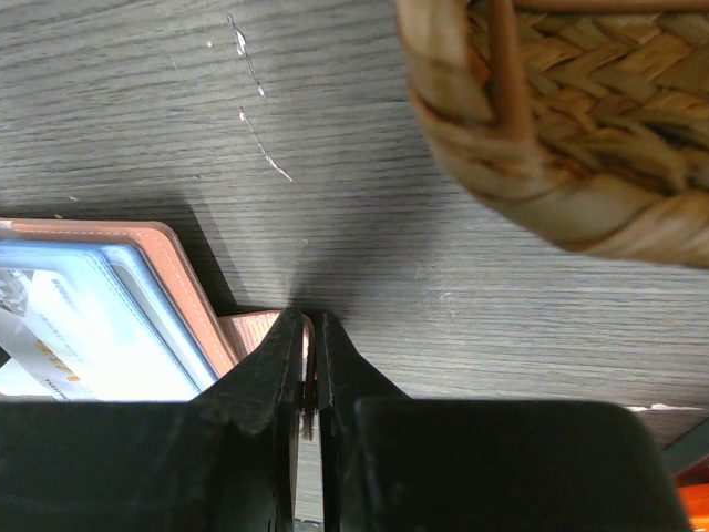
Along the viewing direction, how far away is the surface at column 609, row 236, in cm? ~3.5 cm
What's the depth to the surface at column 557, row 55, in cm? ~6.9 cm
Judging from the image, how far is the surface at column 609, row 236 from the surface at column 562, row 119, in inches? ~0.8 in
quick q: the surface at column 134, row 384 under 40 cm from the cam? Yes
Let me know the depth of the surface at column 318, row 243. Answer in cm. ~12.8 cm
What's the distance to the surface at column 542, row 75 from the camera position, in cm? ~6.5 cm
